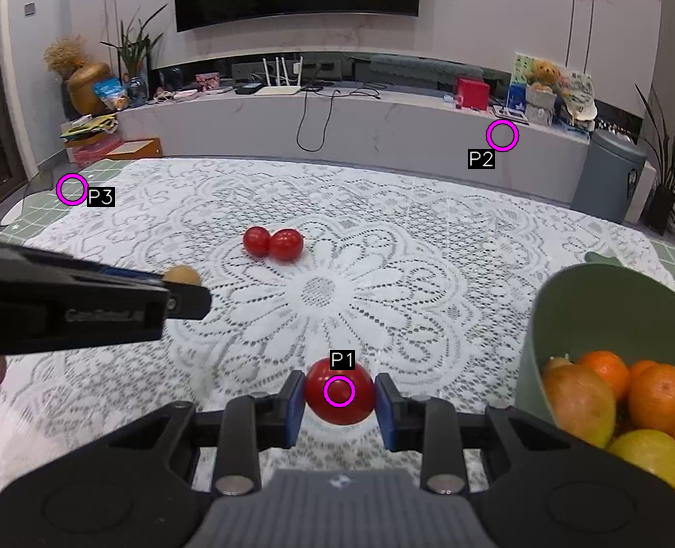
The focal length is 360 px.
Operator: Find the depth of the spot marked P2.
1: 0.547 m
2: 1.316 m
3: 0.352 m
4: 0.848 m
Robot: 2
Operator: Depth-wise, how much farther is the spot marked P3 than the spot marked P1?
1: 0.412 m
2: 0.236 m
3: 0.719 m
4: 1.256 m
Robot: 1
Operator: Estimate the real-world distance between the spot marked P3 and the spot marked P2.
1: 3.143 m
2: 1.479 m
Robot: 2
